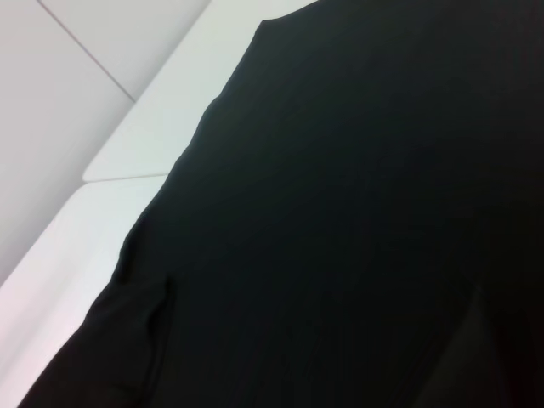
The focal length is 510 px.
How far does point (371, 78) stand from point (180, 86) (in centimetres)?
37.6

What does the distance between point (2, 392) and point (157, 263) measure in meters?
0.199

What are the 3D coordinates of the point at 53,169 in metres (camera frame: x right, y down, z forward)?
(-0.338, -0.055, 0.785)

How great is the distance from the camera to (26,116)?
753mm

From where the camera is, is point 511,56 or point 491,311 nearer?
point 491,311

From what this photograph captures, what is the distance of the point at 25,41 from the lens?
2.442ft

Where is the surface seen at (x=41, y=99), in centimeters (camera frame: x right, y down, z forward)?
(-34.7, -15.8, 76.7)

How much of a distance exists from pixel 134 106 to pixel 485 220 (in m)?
0.659

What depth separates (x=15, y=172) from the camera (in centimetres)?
74.8

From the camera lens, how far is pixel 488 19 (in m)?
0.441

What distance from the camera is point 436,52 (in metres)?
0.454

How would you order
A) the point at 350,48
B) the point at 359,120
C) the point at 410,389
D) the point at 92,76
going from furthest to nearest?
the point at 92,76, the point at 350,48, the point at 359,120, the point at 410,389

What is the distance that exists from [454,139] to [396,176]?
0.048 metres

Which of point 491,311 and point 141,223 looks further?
point 141,223

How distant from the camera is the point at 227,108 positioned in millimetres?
627

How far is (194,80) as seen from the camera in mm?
763

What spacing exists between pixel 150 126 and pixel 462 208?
0.527 m

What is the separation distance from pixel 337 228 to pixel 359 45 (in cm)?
24.7

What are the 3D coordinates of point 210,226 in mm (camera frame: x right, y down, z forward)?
(-63, 19, 483)

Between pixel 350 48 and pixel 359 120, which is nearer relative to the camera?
pixel 359 120

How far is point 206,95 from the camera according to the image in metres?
0.698

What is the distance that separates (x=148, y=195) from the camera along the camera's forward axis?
0.605 m

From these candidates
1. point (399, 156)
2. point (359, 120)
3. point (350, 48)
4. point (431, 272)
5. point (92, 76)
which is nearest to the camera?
point (431, 272)
